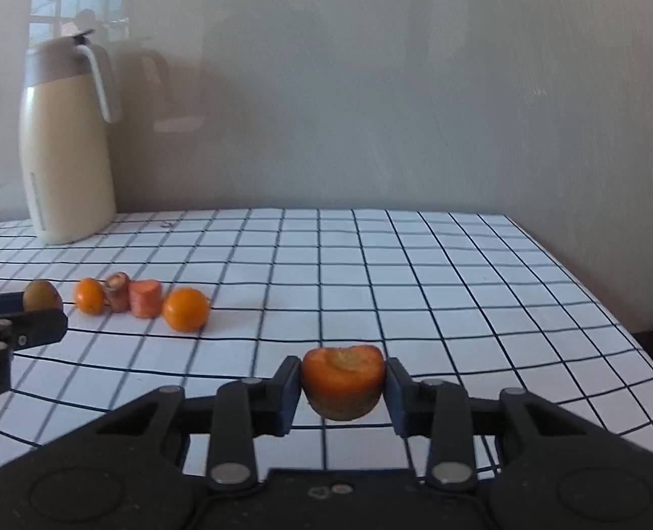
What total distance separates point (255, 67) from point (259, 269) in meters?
0.283

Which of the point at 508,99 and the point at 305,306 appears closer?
the point at 305,306

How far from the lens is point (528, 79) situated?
0.456m

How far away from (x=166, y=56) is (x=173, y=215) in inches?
9.15

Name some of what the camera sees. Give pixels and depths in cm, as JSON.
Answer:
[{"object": "cream jug", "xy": [66, 146], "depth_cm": 37.4}, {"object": "carrot stub", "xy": [342, 381], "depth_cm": 12.9}]

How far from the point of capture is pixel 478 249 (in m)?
0.433

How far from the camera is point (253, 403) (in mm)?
96

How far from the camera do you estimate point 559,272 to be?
15.21 inches

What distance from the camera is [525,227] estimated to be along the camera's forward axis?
562 mm

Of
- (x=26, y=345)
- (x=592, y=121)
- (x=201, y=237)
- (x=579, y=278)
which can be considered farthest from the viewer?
(x=579, y=278)

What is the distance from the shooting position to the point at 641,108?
45.5cm

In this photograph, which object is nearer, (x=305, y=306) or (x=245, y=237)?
(x=305, y=306)

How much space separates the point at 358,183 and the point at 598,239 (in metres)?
0.467

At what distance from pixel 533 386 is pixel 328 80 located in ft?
1.425

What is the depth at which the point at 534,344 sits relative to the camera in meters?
0.275

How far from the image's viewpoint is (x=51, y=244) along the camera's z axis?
42.1cm

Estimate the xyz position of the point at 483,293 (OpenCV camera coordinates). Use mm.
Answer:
(152, 27, 345)

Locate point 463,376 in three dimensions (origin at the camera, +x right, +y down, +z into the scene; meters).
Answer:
(0.097, 0.079, 0.247)
